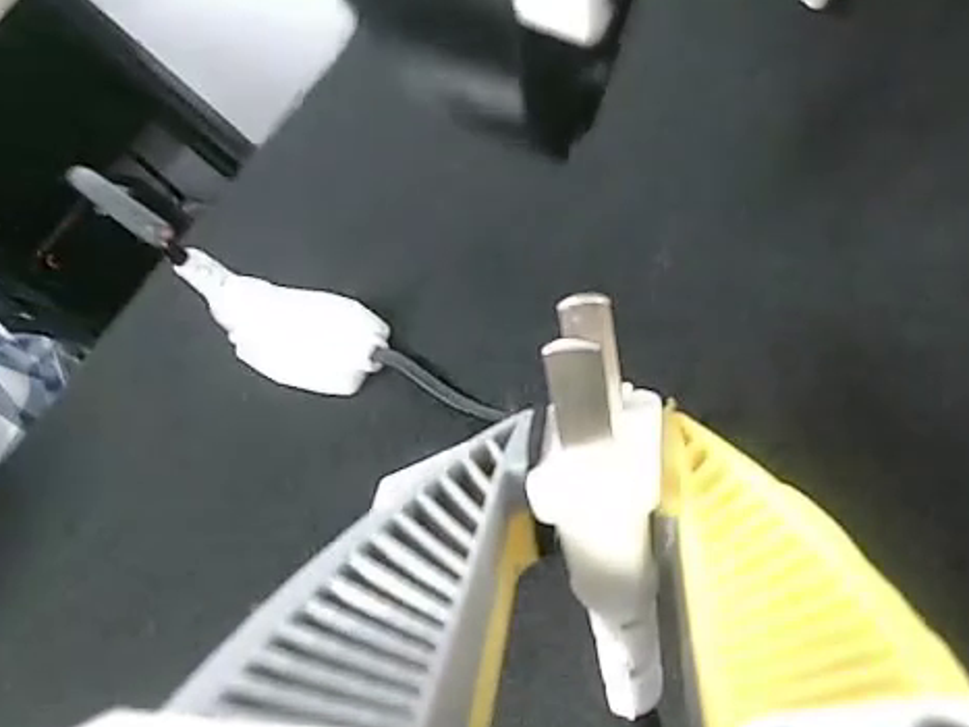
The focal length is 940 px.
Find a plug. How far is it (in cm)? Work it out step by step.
Location: (604, 518)
Opposite edges: (530, 506), (656, 506)
Size in pixels = 656 - 530 = 126 px
True size ≈ 1.5 cm
Depth = focal length × true size / size in pixels = 940 × 1.5 / 126 = 11.2 cm
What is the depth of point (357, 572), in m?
0.094
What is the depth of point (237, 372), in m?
0.359
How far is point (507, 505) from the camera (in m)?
0.107
